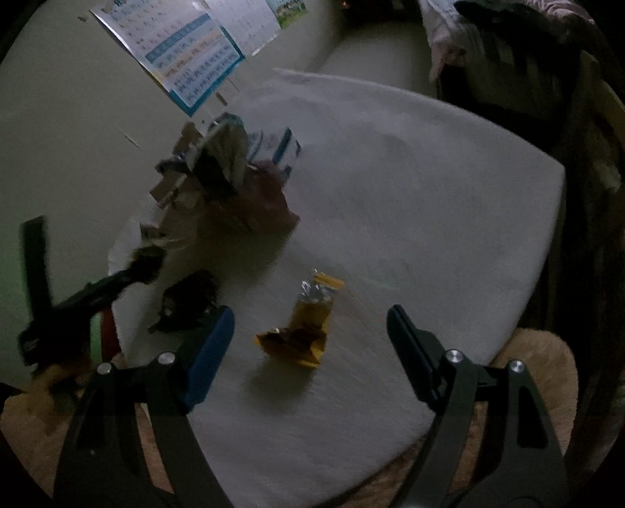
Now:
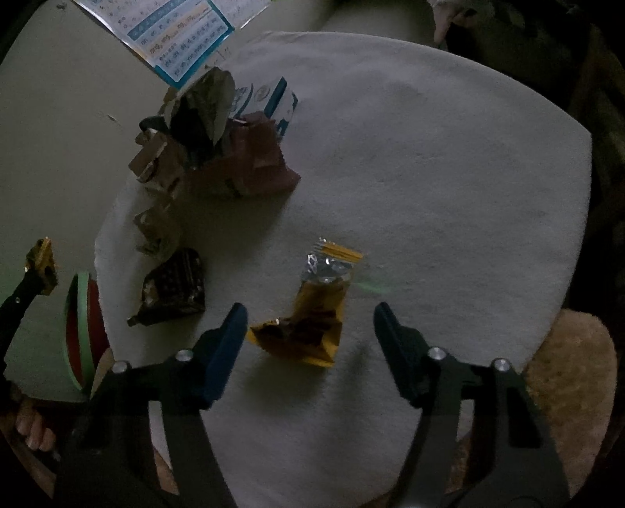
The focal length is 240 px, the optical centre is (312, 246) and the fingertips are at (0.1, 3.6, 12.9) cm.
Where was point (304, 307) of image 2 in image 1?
[298, 319]
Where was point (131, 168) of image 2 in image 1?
[152, 194]
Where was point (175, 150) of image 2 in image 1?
[194, 185]
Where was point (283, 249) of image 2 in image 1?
[284, 276]
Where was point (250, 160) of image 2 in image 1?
[261, 203]
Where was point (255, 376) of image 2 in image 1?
[257, 375]
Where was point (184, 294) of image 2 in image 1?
[200, 308]
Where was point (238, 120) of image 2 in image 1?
[251, 166]
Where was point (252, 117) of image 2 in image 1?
[262, 164]
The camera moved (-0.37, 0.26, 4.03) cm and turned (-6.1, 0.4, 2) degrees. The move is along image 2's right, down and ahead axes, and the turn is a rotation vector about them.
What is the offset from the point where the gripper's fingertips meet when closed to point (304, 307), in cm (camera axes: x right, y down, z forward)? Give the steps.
Match in image 1: (298, 319)
Lens distortion: too large to triangulate
Depth ≈ 11.7 cm
Right of the camera = (x - centre x) · depth / focal length = (304 - 312) · 11.7 / 240 = -0.4 cm
Down from the camera = (y - centre y) · depth / focal length = (307 - 246) · 11.7 / 240 = 3.0 cm
Offset = (right, down, depth) - fingertips = (-0.4, 3.0, 11.7) - (0.1, 3.6, 12.9) = (-0.5, -0.6, -1.2) cm
Is that point where the fingertips would close? yes
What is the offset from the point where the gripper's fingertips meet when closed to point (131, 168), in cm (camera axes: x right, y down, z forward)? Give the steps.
Match in image 1: (152, 194)
Lens distortion: too large to triangulate
Depth ≈ 21.7 cm
Right of the camera ≈ -21.8 cm
Down from the camera ≈ -9.4 cm
Offset = (right, down, depth) - fingertips = (-21.8, -9.4, 21.7) - (0.1, 3.6, 12.9) = (-21.9, -13.0, 8.8) cm
Is that point where the fingertips would close? no
